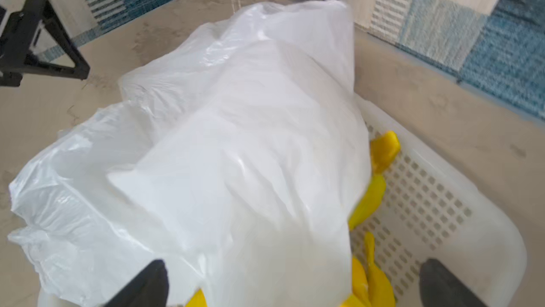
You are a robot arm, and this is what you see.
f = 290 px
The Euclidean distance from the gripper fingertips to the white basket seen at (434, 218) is 0.307 metres.
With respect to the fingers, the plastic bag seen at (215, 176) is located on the left.
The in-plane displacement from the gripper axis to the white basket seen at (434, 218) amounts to 0.165 metres to the right and 0.169 metres down.
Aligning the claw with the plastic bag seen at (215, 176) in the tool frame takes 0.051 metres to the left and 0.024 metres down.
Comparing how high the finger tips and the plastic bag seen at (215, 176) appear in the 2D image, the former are lower.
